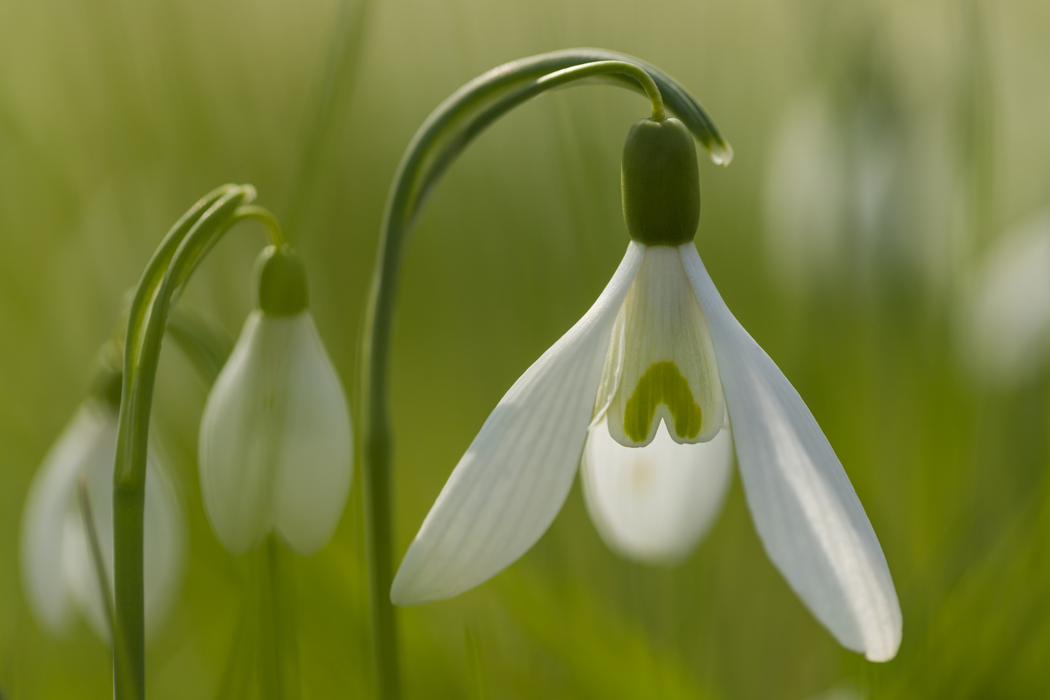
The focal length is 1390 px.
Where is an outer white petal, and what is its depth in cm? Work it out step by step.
Position in the image: (800, 489)
Endpoints: (684, 247), (882, 659)
Span in pixels = √((882 - 684)² + (659 - 247)²) = 457 px
Actual span ≈ 2.4 cm
Depth = focal length · actual span / span in pixels = 1390 · 2.4 / 457 = 7.3 cm
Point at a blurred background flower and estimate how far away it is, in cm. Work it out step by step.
Position in the image: (69, 535)
Endpoints: (93, 399), (101, 638)
Span in pixels = √((101 - 93)² + (638 - 399)²) = 239 px
Actual span ≈ 1.8 cm
Depth = focal length · actual span / span in pixels = 1390 · 1.8 / 239 = 10.5 cm
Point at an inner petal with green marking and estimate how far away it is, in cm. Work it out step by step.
Position in the image: (662, 359)
Endpoints: (653, 437), (662, 245)
Span in pixels = √((662 - 653)² + (437 - 245)²) = 192 px
Actual span ≈ 1.1 cm
Depth = focal length · actual span / span in pixels = 1390 · 1.1 / 192 = 8.0 cm
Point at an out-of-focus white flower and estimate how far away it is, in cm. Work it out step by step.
Position in the image: (277, 425)
Endpoints: (273, 530), (284, 247)
Span in pixels = √((284 - 273)² + (530 - 247)²) = 283 px
Actual span ≈ 1.8 cm
Depth = focal length · actual span / span in pixels = 1390 · 1.8 / 283 = 8.8 cm
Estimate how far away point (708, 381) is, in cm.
8.2
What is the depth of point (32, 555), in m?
0.103
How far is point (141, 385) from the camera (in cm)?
7.5
